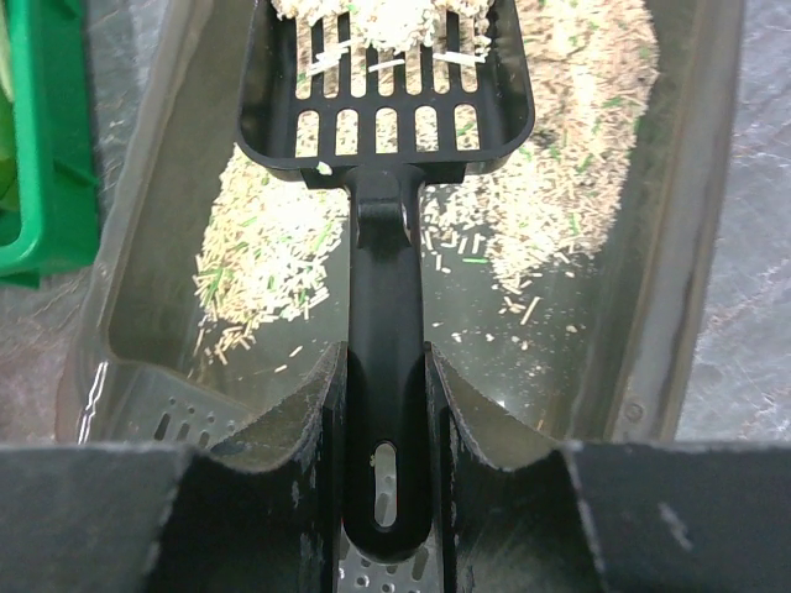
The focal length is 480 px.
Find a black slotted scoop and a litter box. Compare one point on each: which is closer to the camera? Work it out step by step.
Black slotted scoop: at (386, 395), depth ~ 12.8 cm
Litter box: at (611, 382), depth ~ 18.6 cm
Depths: 12.8 < 18.6
Answer: black slotted scoop
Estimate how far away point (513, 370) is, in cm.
25.8
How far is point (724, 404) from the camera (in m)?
0.244
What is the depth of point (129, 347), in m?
0.219
